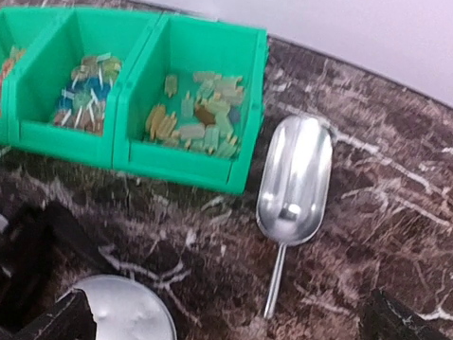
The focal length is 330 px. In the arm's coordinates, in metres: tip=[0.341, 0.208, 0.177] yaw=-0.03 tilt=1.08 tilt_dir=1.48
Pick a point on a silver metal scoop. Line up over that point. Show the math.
Silver metal scoop: at (293, 194)
Going straight down, the gripper lands at: (204, 337)
Gap right in the image ≈ 0.074 m
Gap up in the image ≈ 0.119 m
Image right, in the arm's axes = (cos(yaw), sin(yaw)) = (cos(-0.03), sin(-0.03)) = (1.000, -0.030)
Image up, in the arm's axes = (-sin(yaw), cos(yaw)) = (0.030, 1.000)
Move = gap right × image right + gap up × image up = 0.074 × (1.000, -0.030) + 0.119 × (0.030, 1.000) = (0.078, 0.117) m
Goal = tip + move = (0.341, 0.208) + (0.078, 0.117) = (0.419, 0.325) m
Length of the move = √(0.078² + 0.117²) = 0.141 m
Lined up to begin with (within 0.02 m)? 0.141 ≥ 0.02, so no
